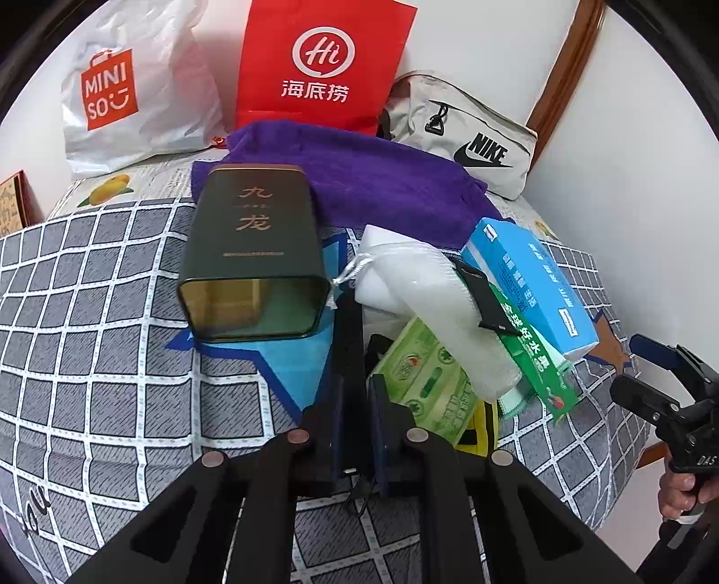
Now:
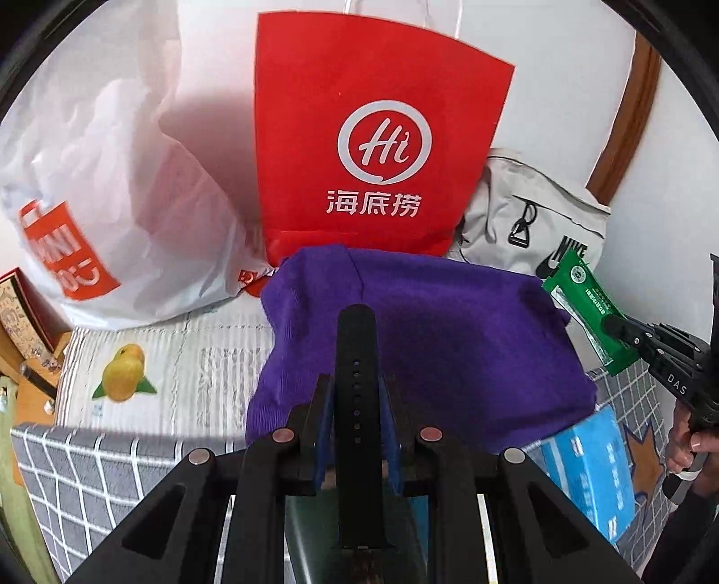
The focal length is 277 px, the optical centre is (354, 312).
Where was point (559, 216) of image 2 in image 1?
[472, 117]
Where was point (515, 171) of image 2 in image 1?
[431, 84]
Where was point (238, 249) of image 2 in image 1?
[216, 122]
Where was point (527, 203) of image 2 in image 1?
[441, 105]
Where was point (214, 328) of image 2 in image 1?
[188, 162]
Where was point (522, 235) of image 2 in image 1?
[438, 126]
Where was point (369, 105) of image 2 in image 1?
[315, 28]
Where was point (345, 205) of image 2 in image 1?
[294, 90]
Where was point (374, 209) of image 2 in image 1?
[314, 95]
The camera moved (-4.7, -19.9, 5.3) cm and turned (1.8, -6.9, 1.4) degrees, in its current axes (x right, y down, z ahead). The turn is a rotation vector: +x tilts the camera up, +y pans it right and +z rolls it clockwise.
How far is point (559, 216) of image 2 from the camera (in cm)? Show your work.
In image 1: (472, 117)
Lens distortion: too large to triangulate
Estimated depth ≈ 29.4 cm
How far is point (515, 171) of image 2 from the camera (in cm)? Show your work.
In image 1: (431, 84)
Lens distortion: too large to triangulate
Estimated depth ≈ 27.8 cm
